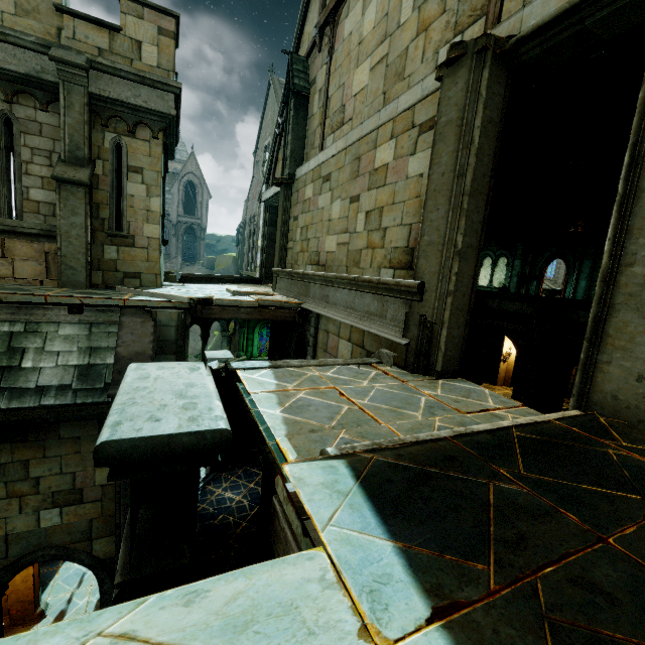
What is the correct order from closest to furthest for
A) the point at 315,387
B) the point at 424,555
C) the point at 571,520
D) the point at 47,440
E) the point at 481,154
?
the point at 424,555
the point at 571,520
the point at 315,387
the point at 481,154
the point at 47,440

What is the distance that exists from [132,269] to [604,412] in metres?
9.42

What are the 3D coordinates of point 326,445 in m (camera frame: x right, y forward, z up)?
(0.03, 2.50, -0.96)

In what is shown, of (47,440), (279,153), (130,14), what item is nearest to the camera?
(47,440)

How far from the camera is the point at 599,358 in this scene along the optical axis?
2844 mm

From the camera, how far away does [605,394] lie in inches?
110

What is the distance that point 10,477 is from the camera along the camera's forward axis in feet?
19.8

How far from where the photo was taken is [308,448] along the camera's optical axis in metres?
2.43

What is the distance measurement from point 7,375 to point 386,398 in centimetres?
651

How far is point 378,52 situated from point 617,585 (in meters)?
9.12

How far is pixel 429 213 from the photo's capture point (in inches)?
183

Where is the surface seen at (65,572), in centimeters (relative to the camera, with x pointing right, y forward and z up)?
(-854, 1070, -831)

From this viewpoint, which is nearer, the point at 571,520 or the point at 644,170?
the point at 571,520

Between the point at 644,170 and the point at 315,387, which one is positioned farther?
the point at 315,387

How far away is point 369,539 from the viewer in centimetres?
120

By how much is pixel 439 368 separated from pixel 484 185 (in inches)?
101

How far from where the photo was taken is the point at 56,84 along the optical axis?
6.96 m

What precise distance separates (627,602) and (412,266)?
15.8 feet

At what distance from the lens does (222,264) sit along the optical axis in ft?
139

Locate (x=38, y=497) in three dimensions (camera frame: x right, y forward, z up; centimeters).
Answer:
(-552, 628, -340)

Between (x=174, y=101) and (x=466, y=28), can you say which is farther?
(x=174, y=101)

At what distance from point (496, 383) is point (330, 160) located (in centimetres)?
1579

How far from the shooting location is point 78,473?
648cm
